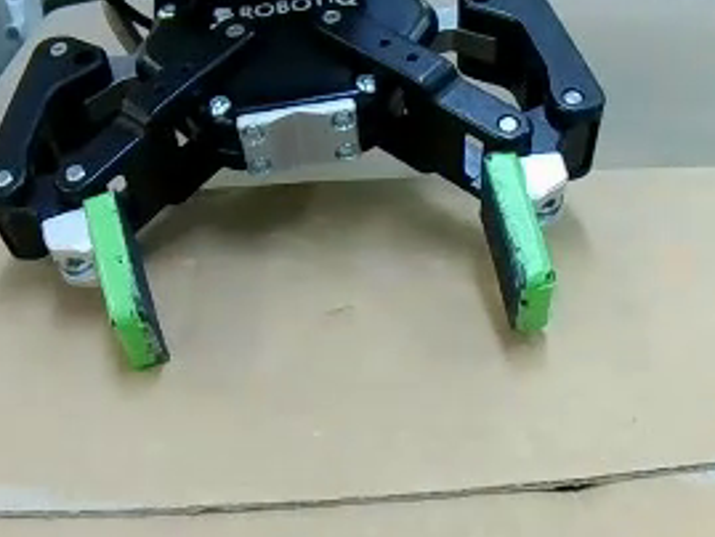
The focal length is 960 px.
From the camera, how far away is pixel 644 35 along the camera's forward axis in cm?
65.3

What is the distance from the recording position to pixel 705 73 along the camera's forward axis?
603mm

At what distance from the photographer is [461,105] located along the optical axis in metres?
0.252

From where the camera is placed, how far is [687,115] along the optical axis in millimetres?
549
